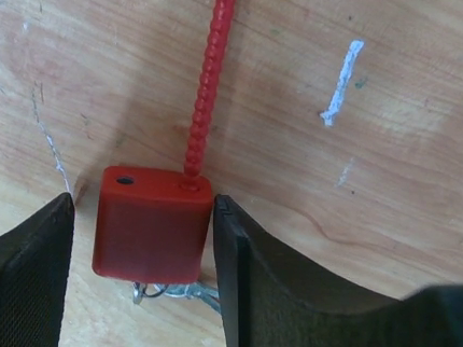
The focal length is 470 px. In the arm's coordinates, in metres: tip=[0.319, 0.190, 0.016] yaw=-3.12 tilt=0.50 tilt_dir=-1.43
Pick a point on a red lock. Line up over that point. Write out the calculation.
Red lock: pixel (156, 202)
Going straight down, the gripper lands at: (145, 206)
Gap right in the image ≈ 0.005 m
Gap up in the image ≈ 0.009 m
Image right, in the arm's axes = (cos(yaw), sin(yaw)) = (cos(-3.12), sin(-3.12)) = (-1.000, -0.022)
Image up, in the arm's axes = (-sin(yaw), cos(yaw)) = (0.022, -1.000)
Move = gap right * image right + gap up * image up = 0.005 * (-1.000, -0.022) + 0.009 * (0.022, -1.000) = (-0.005, -0.009) m
New position = tip + move = (0.319, 0.190) + (-0.005, -0.009) = (0.314, 0.181) m
Distance to move = sqrt((-0.005)^2 + (-0.009)^2) = 0.010 m
Lined up before the move (within 0.02 m)? 0.010 < 0.02, so yes
